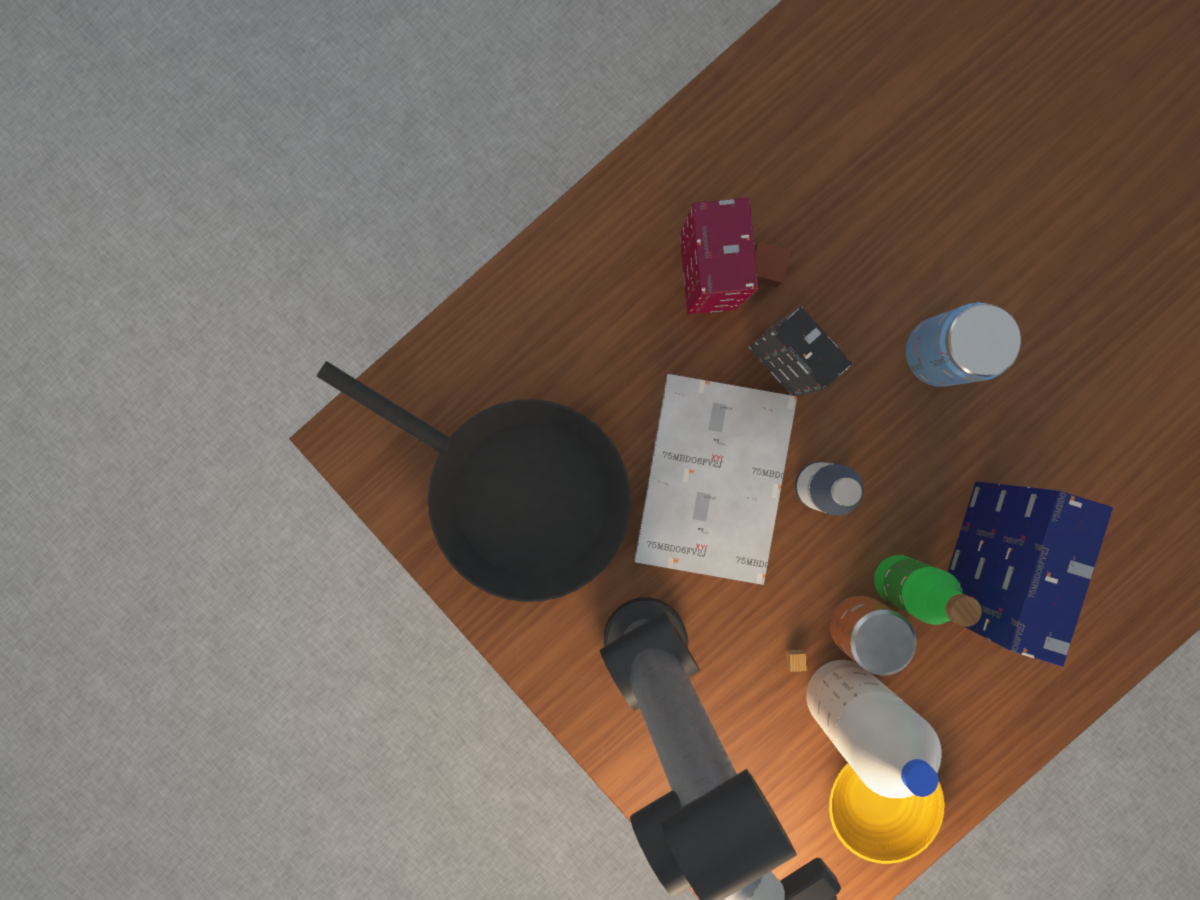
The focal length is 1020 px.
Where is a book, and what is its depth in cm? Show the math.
Pixel: (715, 479)
Edges: (699, 573), (732, 385)
Size in pixels = sqrt((732 - 699)^2 + (573 - 385)^2) = 191 px
Actual size: about 23.0 cm
Distance = focal length * actual size / size in pixels = 1020 * 23.0 / 191 = 122.8 cm
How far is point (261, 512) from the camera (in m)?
1.908
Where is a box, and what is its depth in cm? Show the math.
Pixel: (800, 354)
Edges: (773, 325), (827, 386)
Size in pixels = sqrt((827 - 773)^2 + (386 - 325)^2) = 81 px
Actual size: about 8.5 cm
Distance = focal length * actual size / size in pixels = 1020 * 8.5 / 81 = 107.0 cm
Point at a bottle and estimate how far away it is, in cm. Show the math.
Pixel: (925, 592)
Edges: (916, 617), (940, 569)
Size in pixels = sqrt((940 - 916)^2 + (617 - 569)^2) = 54 px
Actual size: about 5.8 cm
Distance = focal length * actual size / size in pixels = 1020 * 5.8 / 54 = 109.6 cm
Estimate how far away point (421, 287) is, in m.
1.903
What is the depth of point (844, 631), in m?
1.173
